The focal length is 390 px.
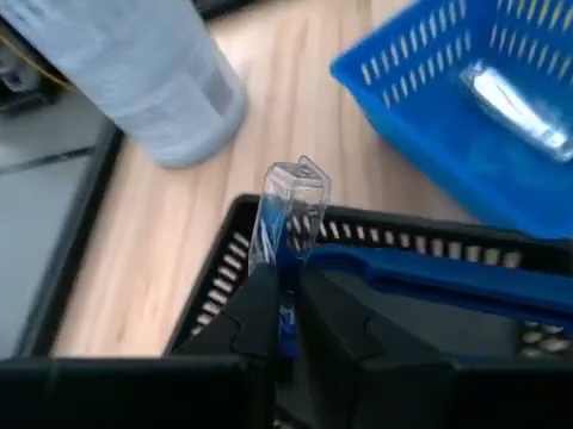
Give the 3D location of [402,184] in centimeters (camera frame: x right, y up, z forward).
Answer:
(7.0, 1.9, 24.4)

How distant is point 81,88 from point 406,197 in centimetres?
23.2

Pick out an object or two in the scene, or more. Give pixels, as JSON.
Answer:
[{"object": "clear-wrapped blue toothbrush", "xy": [287, 221]}]

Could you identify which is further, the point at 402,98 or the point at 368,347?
the point at 402,98

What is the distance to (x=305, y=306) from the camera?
87 millimetres

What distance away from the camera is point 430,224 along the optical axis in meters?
0.170

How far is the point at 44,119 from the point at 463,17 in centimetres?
275.1

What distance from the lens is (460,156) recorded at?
0.776 ft

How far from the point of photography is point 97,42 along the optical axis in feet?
0.746

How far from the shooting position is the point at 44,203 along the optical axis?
6.226 ft

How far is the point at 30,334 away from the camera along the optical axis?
0.901 ft

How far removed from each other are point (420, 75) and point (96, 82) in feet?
0.714

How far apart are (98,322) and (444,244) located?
0.243 meters

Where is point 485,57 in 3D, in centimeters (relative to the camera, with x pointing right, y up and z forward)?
(12.9, 10.2, 26.4)

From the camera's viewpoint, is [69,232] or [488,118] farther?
[69,232]

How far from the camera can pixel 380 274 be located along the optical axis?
107 millimetres

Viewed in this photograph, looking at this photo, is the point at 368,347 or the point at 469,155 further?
the point at 469,155

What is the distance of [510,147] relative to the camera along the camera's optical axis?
0.749 feet
